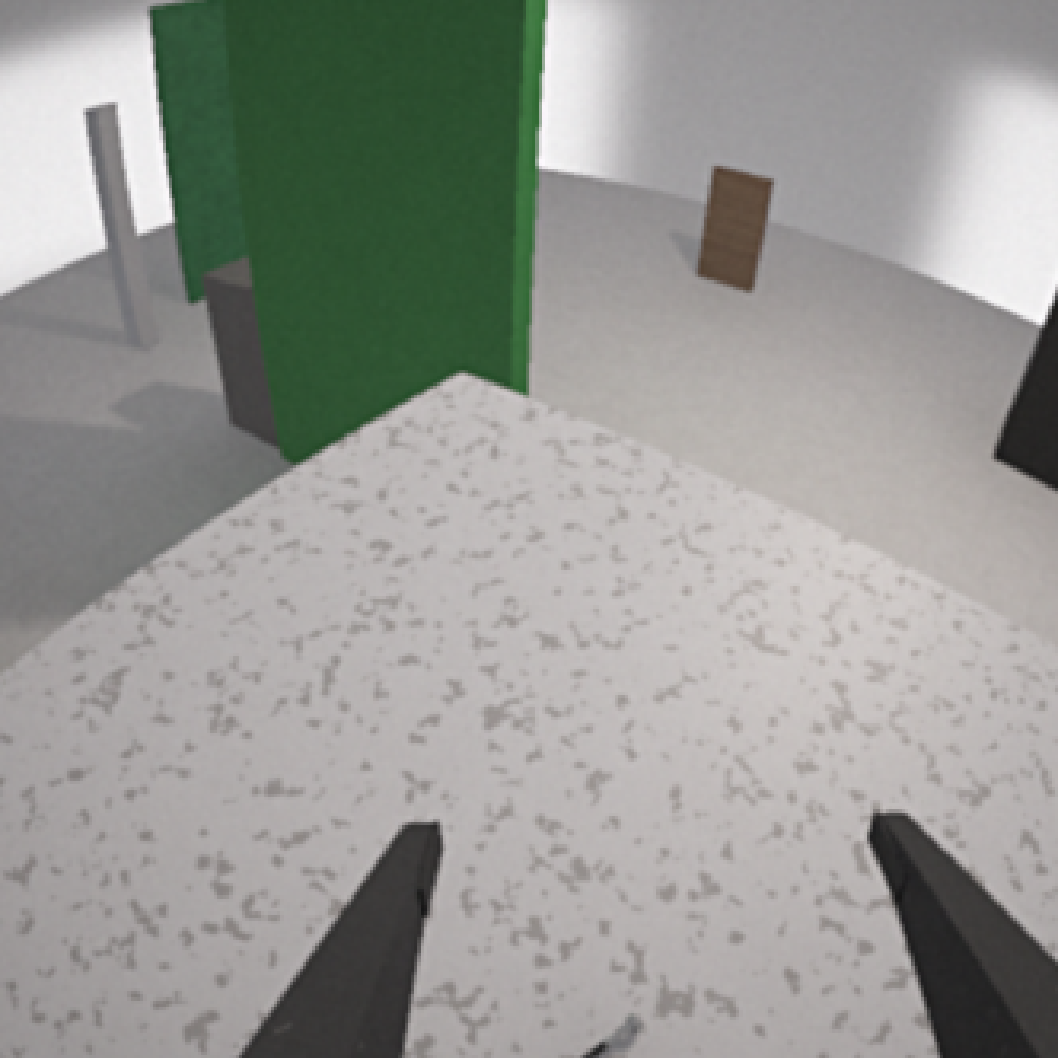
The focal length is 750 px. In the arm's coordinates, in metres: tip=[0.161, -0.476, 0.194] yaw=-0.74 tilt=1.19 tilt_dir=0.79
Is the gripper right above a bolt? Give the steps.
Bolt: pixel (607, 1043)
Where the gripper would land if lowered straight down: (589, 1024)
Error right in the picture ≈ 0.004 m
Error up in the picture ≈ -0.006 m
Picture right, in the arm's axes = (cos(yaw), sin(yaw)) = (cos(-0.74), sin(-0.74)) = (0.738, -0.674)
Picture up, in the arm's axes = (-sin(yaw), cos(yaw)) = (0.674, 0.738)
Move = error right * picture right + error up * picture up = 0.004 * (0.738, -0.674) + (-0.006) * (0.674, 0.738) = (-0.001, -0.007) m
Goal = tip + move = (0.161, -0.476) + (-0.001, -0.007) = (0.160, -0.483) m
Length of the move = sqrt((-0.001)^2 + (-0.007)^2) = 0.007 m
Lined up (within 0.02 m)? 0.007 < 0.02, so yes
